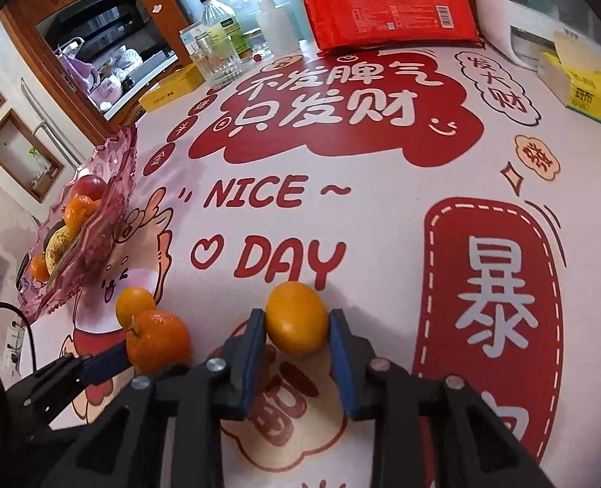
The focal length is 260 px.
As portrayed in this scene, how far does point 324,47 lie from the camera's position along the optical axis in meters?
0.31

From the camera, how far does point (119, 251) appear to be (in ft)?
0.74

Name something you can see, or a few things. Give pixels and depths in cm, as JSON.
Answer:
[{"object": "small yellow-orange citrus fruit", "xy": [298, 317], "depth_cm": 10.7}]

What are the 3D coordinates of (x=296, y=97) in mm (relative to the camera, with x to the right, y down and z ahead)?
(-4, -174, 267)

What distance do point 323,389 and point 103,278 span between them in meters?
0.25

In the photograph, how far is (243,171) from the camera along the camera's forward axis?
0.22 metres

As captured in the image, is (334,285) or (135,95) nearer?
(334,285)

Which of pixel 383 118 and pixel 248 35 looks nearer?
pixel 383 118

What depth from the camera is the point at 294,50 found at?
0.39 m

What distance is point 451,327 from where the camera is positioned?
0.11 m

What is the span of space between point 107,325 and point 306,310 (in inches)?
7.94

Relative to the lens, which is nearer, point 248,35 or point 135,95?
point 248,35

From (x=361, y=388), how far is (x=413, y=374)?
0.167 ft

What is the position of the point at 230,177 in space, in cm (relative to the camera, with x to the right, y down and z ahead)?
(-6.3, -6.1, 22.0)

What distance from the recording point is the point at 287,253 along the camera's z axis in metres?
0.16

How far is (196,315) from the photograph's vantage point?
15.6 centimetres

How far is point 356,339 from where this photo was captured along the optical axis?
9.6 centimetres

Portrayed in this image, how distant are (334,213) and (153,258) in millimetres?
161
